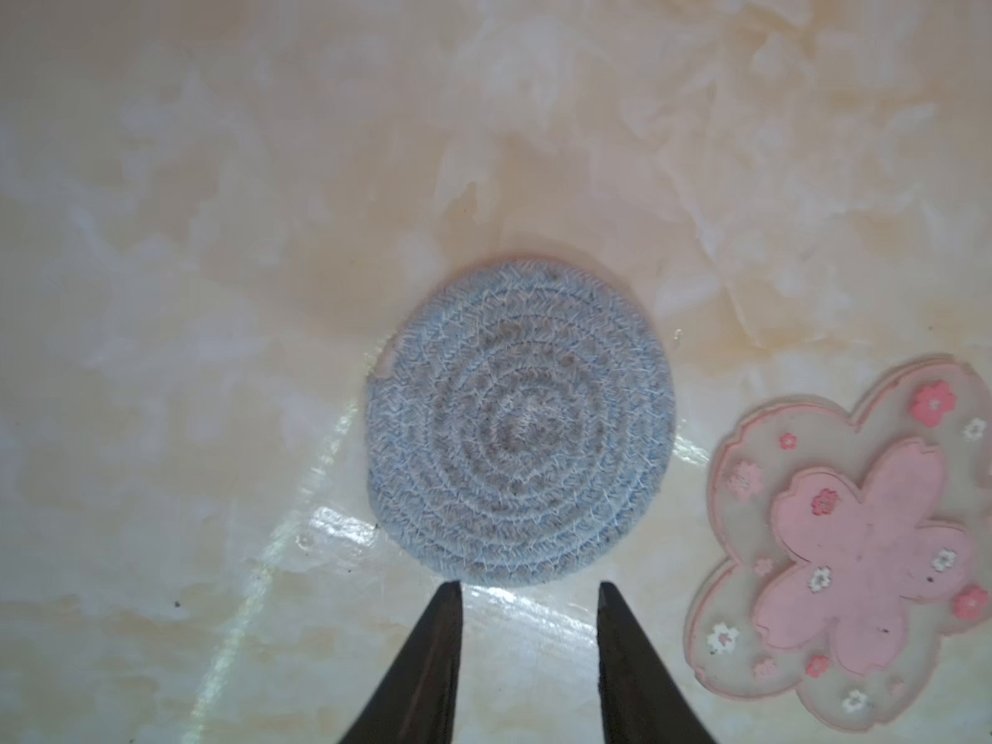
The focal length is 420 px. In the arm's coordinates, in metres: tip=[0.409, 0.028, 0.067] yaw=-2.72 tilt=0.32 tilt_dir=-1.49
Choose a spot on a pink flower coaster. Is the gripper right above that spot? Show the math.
Pink flower coaster: at (890, 528)
Going straight down, the gripper lands at: (509, 496)
Error right in the picture ≈ 0.157 m
Error up in the picture ≈ -0.023 m
Picture right, in the arm's axes = (cos(yaw), sin(yaw)) = (cos(-2.72), sin(-2.72)) = (-0.912, -0.409)
Picture up, in the arm's axes = (-sin(yaw), cos(yaw)) = (0.409, -0.912)
Move = error right × picture right + error up × picture up = 0.157 × (-0.912, -0.409) + (-0.023) × (0.409, -0.912) = (-0.153, -0.043) m
Target = tip + move = (0.409, 0.028) + (-0.153, -0.043) = (0.256, -0.015) m
Length of the move = √((-0.153)² + (-0.043)²) = 0.159 m
Lined up (within 0.02 m)? 0.159 ≥ 0.02, so no
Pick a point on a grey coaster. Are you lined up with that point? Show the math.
Grey coaster: at (522, 385)
Going straight down, the gripper lands at: (509, 496)
Error right in the picture ≈ 0.005 m
Error up in the picture ≈ 0.037 m
Picture right, in the arm's axes = (cos(yaw), sin(yaw)) = (cos(-2.72), sin(-2.72)) = (-0.912, -0.409)
Picture up, in the arm's axes = (-sin(yaw), cos(yaw)) = (0.409, -0.912)
Move = error right × picture right + error up × picture up = 0.005 × (-0.912, -0.409) + 0.037 × (0.409, -0.912) = (0.011, -0.036) m
Target = tip + move = (0.409, 0.028) + (0.011, -0.036) = (0.420, -0.008) m
Length of the move = √(0.011² + (-0.036)²) = 0.038 m
Lined up (within 0.02 m)? 0.038 ≥ 0.02, so no
